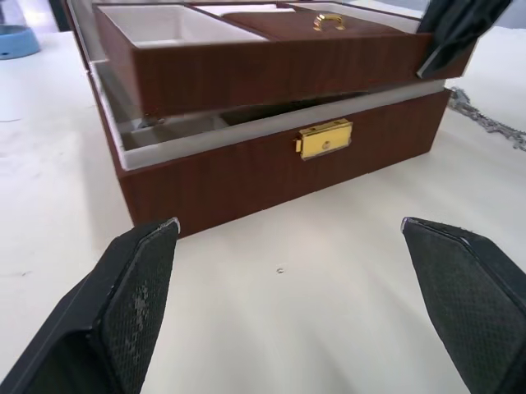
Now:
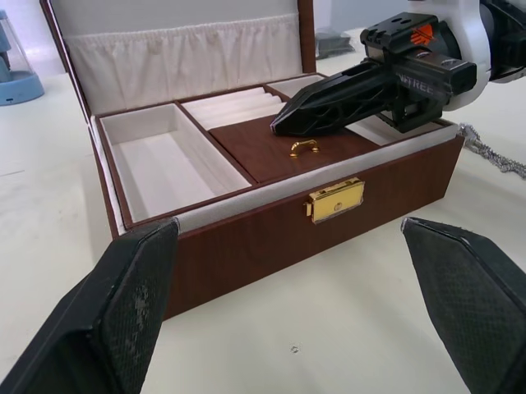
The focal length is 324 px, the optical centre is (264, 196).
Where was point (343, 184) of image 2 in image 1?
[332, 123]
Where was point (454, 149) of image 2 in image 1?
[441, 102]
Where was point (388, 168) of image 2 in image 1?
[376, 113]
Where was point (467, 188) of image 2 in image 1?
[453, 144]
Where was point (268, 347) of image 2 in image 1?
[256, 268]
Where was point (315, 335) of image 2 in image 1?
[300, 259]
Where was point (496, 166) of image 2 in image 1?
[482, 126]
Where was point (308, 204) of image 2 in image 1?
[298, 141]
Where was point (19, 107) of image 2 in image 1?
[15, 61]
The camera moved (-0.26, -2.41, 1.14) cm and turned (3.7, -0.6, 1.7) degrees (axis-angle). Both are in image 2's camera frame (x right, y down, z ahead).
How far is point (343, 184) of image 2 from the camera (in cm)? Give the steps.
Same point in image 1: (332, 123)
Lens distortion: small
Corrected for the turn = (332, 123) rotated by (-3.7, 0.6, -1.7) degrees = (333, 143)
Parallax in y = 143 − 184 = -41 px
Pixels from centre = 143 − 196 = -53 px
Depth = (focal length × move down − pixels from centre × move ahead) / parallax = (324 × (-2.41) − (-53) × 1.14) / (-41) = (-780.84 − (-60.42)) / (-41) = -720.42 / (-41) = 17.6 cm
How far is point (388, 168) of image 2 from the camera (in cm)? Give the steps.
Same point in image 1: (376, 113)
Lens distortion: small
Corrected for the turn = (376, 113) rotated by (-3.7, 0.6, -1.7) degrees = (376, 131)
Parallax in y = 131 − 168 = -37 px
Pixels from centre = 131 − 196 = -65 px
Depth = (focal length × move down − pixels from centre × move ahead) / parallax = (324 × (-2.41) − (-65) × 1.14) / (-37) = (-780.84 − (-74.1)) / (-37) = -706.74 / (-37) = 19.1 cm
